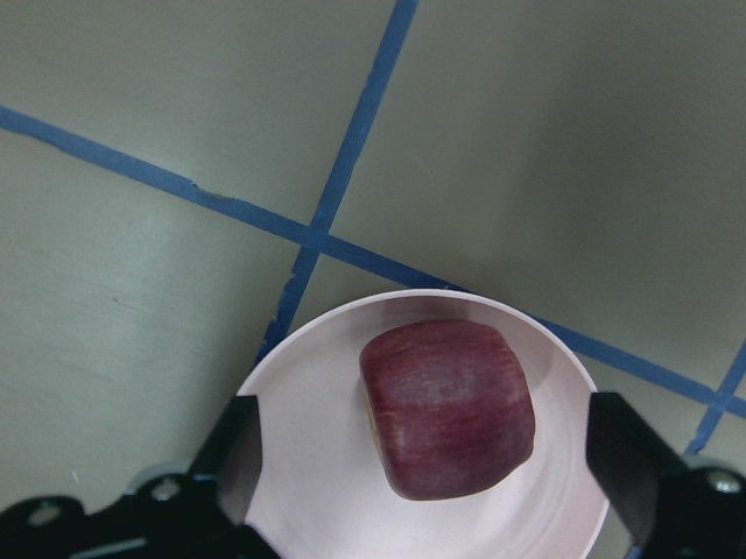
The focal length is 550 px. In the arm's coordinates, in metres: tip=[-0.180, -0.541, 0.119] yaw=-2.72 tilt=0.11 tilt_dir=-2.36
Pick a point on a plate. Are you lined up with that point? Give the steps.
Plate: pixel (302, 467)
Where the gripper would land: (397, 346)
Error right in the picture: about -0.044 m
Error up in the picture: about -0.077 m
Picture right, in the arm's axes = (cos(yaw), sin(yaw)) = (cos(-2.72), sin(-2.72)) = (-0.912, -0.409)
Picture up, in the arm's axes = (-sin(yaw), cos(yaw)) = (0.409, -0.912)
Move = error right * picture right + error up * picture up = -0.044 * (-0.912, -0.409) + (-0.077) * (0.409, -0.912) = (0.009, 0.088) m
New position = tip + move = (-0.180, -0.541) + (0.009, 0.088) = (-0.171, -0.453) m
Length of the move = sqrt(0.009^2 + 0.088^2) = 0.088 m
Lined up (within 0.02 m)? 0.088 >= 0.02, so no
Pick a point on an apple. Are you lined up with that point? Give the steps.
Apple: pixel (448, 407)
Where the gripper would land: (397, 346)
Error right in the picture: about 0.017 m
Error up in the picture: about -0.019 m
Picture right, in the arm's axes = (cos(yaw), sin(yaw)) = (cos(-2.72), sin(-2.72)) = (-0.912, -0.409)
Picture up, in the arm's axes = (-sin(yaw), cos(yaw)) = (0.409, -0.912)
Move = error right * picture right + error up * picture up = 0.017 * (-0.912, -0.409) + (-0.019) * (0.409, -0.912) = (-0.023, 0.010) m
New position = tip + move = (-0.180, -0.541) + (-0.023, 0.010) = (-0.203, -0.531) m
Length of the move = sqrt((-0.023)^2 + 0.010^2) = 0.025 m
Lined up (within 0.02 m)? 0.025 >= 0.02, so no
